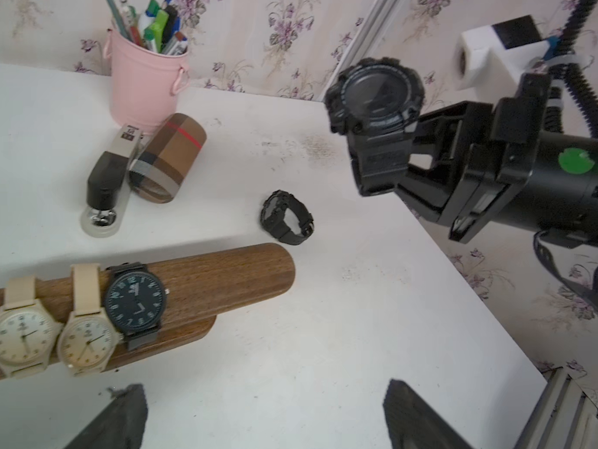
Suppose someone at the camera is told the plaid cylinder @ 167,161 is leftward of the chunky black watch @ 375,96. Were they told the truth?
yes

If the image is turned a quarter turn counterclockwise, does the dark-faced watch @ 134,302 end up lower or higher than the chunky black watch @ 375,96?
lower

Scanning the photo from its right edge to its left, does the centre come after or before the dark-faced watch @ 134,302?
before

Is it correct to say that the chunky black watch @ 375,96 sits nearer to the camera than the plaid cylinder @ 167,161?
yes

